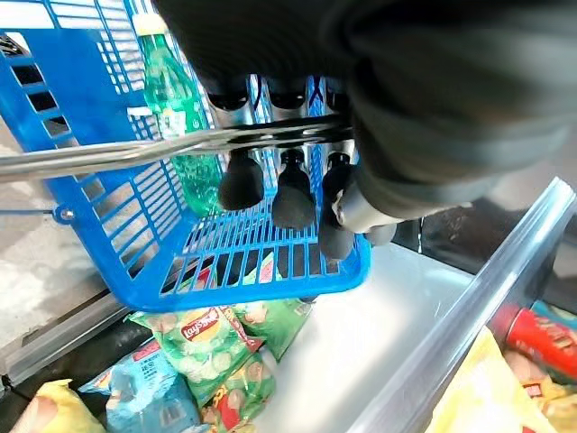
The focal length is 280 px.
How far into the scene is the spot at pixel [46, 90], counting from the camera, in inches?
The spot at pixel [46, 90] lies at roughly 7.5 in from the camera.
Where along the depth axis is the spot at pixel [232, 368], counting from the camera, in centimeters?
The range from the camera to the spot at pixel [232, 368] is 51.1 cm.
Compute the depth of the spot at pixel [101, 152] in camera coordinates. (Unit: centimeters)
The spot at pixel [101, 152] appears at a camera distance of 10.4 cm.
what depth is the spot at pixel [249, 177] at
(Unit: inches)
The estimated depth of the spot at pixel [249, 177] from the camera is 4.7 in.
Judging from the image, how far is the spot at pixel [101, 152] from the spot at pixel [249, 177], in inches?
distance from the spot at pixel [101, 152] to the spot at pixel [249, 177] is roughly 2.1 in
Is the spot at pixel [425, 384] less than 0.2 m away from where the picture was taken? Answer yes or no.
no
